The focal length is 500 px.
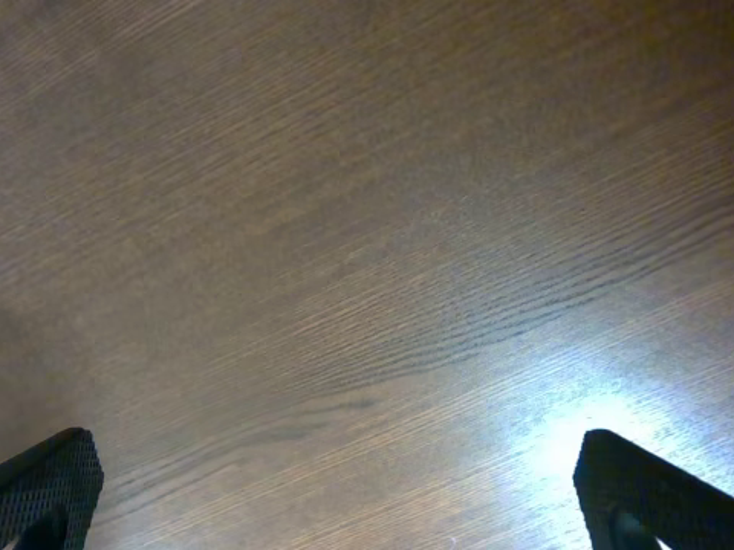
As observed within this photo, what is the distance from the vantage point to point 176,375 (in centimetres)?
32.8

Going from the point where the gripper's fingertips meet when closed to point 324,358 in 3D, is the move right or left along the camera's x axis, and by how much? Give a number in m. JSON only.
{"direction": "left", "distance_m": 0.022}

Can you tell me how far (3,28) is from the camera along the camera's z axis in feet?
0.96

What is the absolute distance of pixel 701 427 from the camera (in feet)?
1.13

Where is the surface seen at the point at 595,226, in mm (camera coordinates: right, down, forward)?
(145, -31, 325)

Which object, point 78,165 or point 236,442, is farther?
point 236,442

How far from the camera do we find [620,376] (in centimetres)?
33.9

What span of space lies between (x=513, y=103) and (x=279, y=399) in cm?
24.4

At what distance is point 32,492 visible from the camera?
0.239 ft

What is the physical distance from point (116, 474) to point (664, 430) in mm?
377

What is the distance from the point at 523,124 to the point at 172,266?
0.24 metres

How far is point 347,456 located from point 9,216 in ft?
0.91

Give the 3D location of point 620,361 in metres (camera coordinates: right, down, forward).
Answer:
(0.166, 0.057, 0.338)

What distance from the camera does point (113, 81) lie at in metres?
0.30

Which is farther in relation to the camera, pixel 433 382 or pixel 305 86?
pixel 433 382

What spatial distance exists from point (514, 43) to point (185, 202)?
228 mm

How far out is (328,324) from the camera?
1.073ft

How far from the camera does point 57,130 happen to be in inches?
11.95

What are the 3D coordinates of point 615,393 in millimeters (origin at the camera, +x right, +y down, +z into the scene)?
(165, 79, 340)

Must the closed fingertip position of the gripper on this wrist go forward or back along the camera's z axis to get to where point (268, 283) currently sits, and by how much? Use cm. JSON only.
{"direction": "forward", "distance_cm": 22.7}

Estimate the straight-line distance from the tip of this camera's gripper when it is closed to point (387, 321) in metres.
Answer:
0.23

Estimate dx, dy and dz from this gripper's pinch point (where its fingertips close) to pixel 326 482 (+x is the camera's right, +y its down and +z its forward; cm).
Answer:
(-2.2, 10.9, 24.7)

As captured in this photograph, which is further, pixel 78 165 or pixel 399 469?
pixel 399 469

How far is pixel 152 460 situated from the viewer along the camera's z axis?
336 mm

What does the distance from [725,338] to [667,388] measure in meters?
0.05
